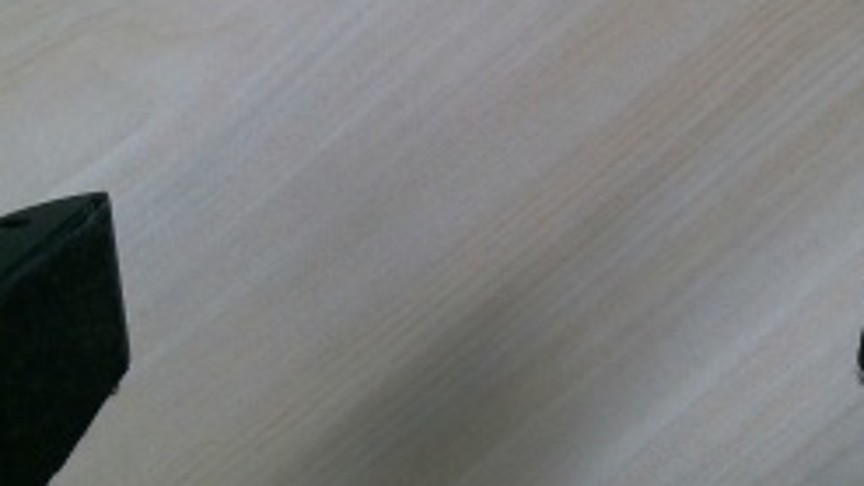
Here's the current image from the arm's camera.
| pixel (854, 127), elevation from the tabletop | 0.0 cm. |
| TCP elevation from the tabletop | 5.6 cm. |
